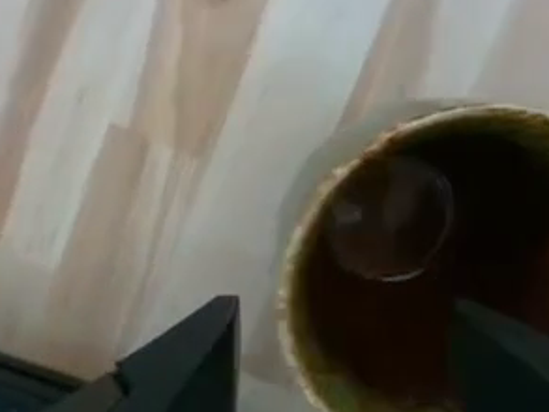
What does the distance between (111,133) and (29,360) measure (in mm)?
114

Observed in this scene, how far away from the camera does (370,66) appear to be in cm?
28.5

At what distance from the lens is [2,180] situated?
10.61 inches

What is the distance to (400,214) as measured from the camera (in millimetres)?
274

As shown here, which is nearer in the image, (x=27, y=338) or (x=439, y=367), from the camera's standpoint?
(x=439, y=367)

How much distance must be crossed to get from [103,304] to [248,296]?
68 mm

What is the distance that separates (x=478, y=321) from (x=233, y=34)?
8.28 inches

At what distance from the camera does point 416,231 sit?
276 mm

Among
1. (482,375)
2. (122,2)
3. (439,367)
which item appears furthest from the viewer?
(122,2)

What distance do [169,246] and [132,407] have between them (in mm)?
224

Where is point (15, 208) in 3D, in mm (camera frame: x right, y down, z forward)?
(-115, 1, 272)

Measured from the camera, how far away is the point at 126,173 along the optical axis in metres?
0.277

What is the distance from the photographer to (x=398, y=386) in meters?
0.206

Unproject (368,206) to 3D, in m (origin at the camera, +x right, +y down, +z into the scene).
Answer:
(0.042, 0.001, 0.272)

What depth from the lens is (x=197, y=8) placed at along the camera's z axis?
26.9cm

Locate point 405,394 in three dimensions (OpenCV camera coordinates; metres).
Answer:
(0.044, 0.064, 0.203)

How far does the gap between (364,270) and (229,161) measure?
0.262 ft

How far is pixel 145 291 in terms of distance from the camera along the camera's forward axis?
0.288m

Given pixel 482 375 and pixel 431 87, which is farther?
pixel 431 87

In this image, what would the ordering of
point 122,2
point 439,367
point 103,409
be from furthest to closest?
1. point 122,2
2. point 439,367
3. point 103,409

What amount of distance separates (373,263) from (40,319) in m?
0.156

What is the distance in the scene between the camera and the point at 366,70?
0.285 meters

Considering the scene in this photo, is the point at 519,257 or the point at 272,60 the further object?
the point at 272,60
